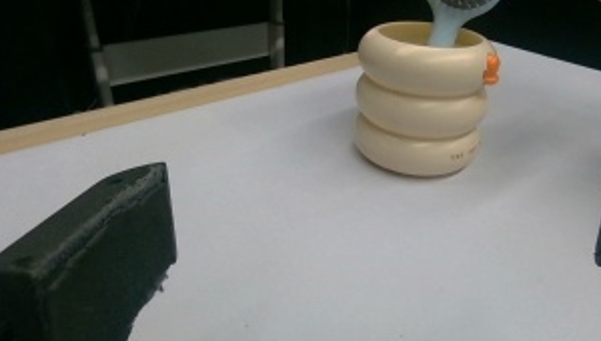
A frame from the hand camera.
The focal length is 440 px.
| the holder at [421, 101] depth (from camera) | 29 cm |
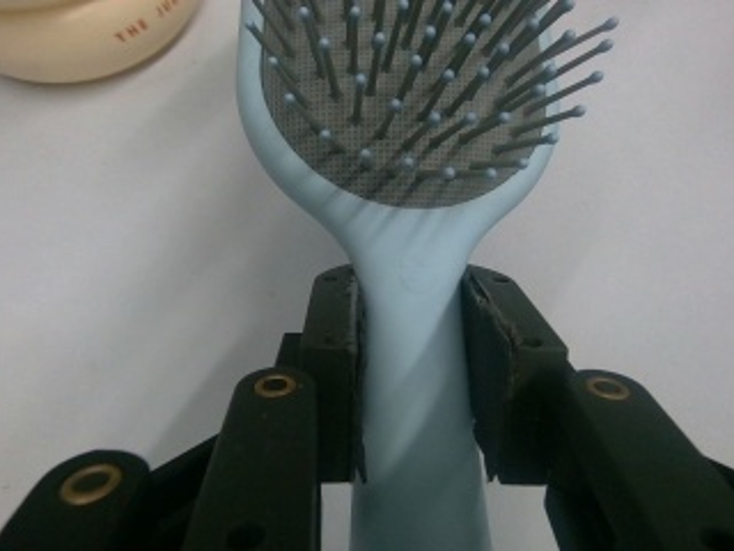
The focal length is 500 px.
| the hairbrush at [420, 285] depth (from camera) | 8 cm |
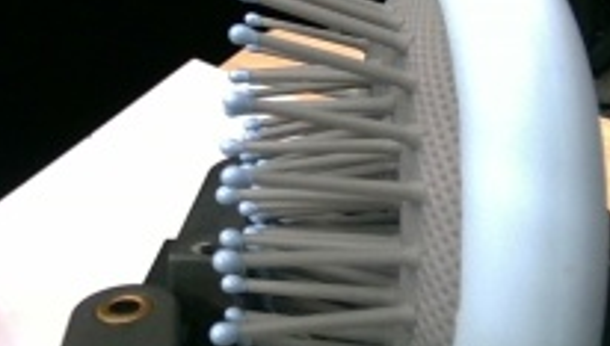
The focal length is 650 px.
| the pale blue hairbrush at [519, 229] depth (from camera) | 6 cm |
